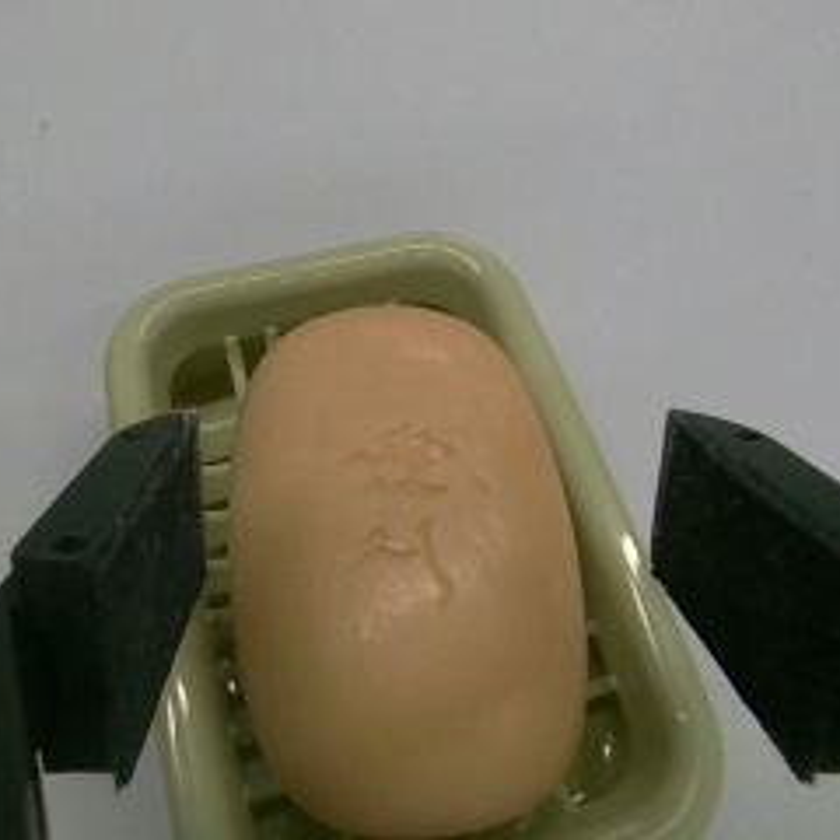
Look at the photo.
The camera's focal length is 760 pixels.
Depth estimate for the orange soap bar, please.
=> About 10.8cm.
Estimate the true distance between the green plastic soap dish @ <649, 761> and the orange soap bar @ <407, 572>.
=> About 5.3cm.
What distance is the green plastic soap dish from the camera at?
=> About 12.0cm.
